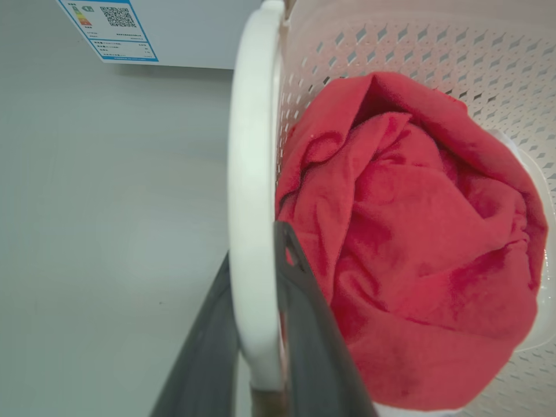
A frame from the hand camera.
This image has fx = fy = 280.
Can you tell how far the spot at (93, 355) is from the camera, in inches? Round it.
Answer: ~8 inches
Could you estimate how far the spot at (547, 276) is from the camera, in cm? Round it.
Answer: ~23 centimetres
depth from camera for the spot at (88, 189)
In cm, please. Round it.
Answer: ~23 centimetres
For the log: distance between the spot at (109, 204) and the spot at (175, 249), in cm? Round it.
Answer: ~7 centimetres
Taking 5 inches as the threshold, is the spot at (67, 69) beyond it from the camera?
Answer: Yes
